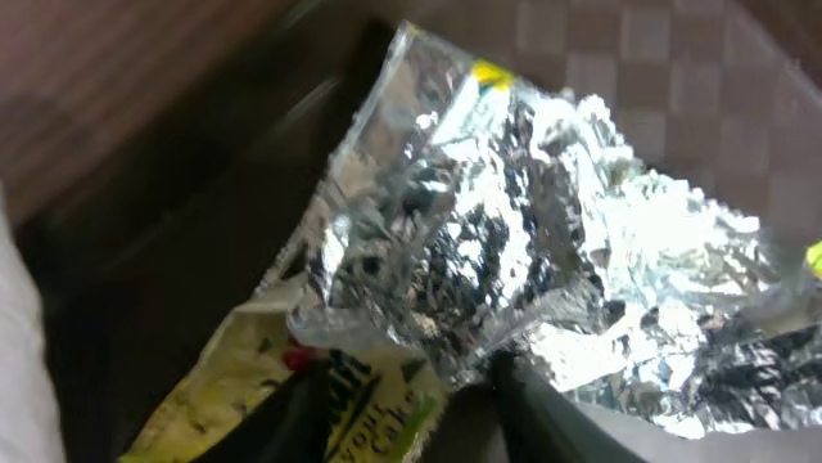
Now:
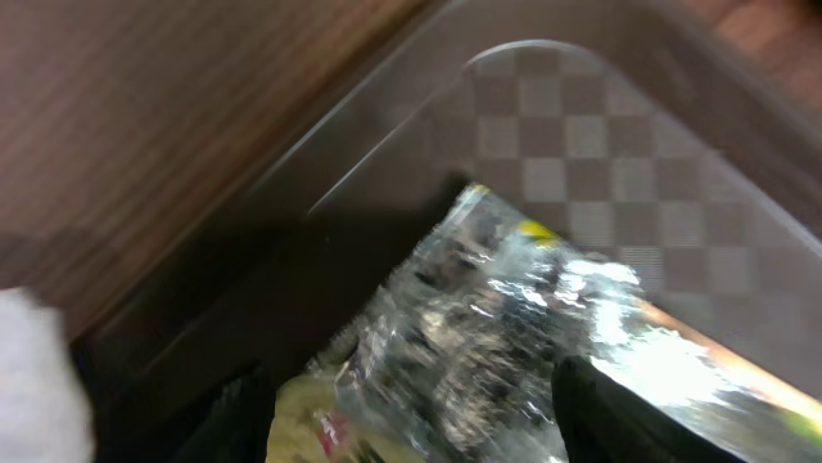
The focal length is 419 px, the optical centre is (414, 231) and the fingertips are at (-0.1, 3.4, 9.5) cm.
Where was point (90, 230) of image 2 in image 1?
[52, 102]
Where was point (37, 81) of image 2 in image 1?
out of view
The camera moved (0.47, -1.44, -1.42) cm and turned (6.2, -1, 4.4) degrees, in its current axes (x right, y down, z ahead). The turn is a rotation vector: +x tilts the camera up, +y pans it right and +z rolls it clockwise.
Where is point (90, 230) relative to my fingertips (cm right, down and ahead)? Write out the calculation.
Match in image 1: (52, 102)
Lens distortion: small
With the camera's turn undone = (52, 102) rotated by (-6.2, 1, -4.4) degrees = (66, 178)
Shift in y = 178 - 230 = -52 px
Pixels from centre = 178 - 231 = -53 px
Depth = (focal length · move down - pixels from centre · move ahead) / shift = (419 · (-1.44) - (-53) · (-1.42)) / (-52) = (-603.36 - 75.26) / (-52) = -678.62 / (-52) = 13.1 cm
Right of the camera ≈ -10.3 cm
Down from the camera ≈ 0.0 cm
From the fingertips = (right, down, depth) - fingertips = (-10.3, 0.0, 13.1) - (-0.1, 3.4, 9.5) = (-10.2, -3.4, 3.6) cm
Between the fingers? no
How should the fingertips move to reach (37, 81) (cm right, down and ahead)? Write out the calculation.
Match in image 1: out of view, so can't triangulate
Depth by eye ≈ 13.2 cm
Right of the camera = (x - centre x) · depth / focal length = (37 - 414) · 13.2 / 419 = -11.9 cm
Down from the camera = (y - centre y) · depth / focal length = (81 - 231) · 13.2 / 419 = -4.7 cm
From the fingertips = (right, down, depth) - fingertips = (-11.9, -4.7, 13.2) - (-0.1, 3.4, 9.5) = (-11.8, -8.1, 3.7) cm
Between the fingers? no
